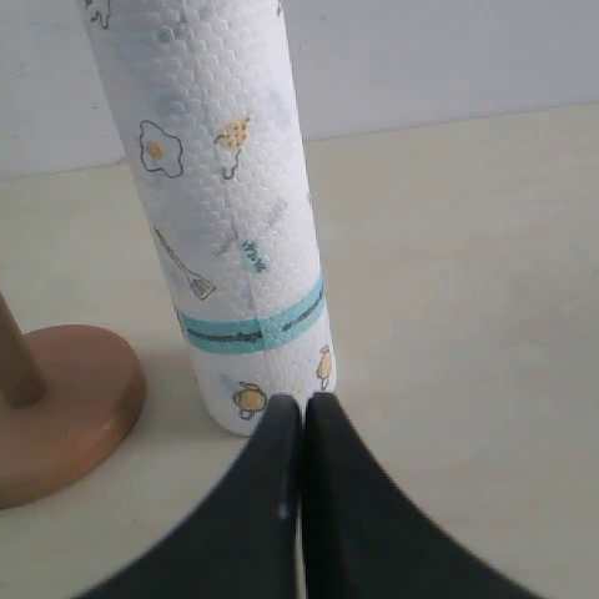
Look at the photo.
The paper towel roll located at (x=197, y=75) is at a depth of 9 inches.
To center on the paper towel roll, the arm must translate left.
